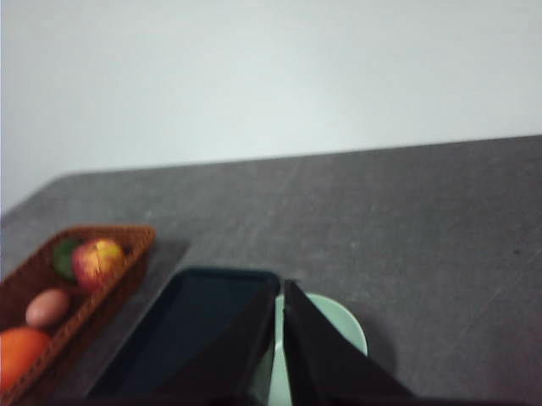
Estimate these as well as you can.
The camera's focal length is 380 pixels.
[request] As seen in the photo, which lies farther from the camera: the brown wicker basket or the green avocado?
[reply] green avocado
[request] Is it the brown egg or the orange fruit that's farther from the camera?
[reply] brown egg
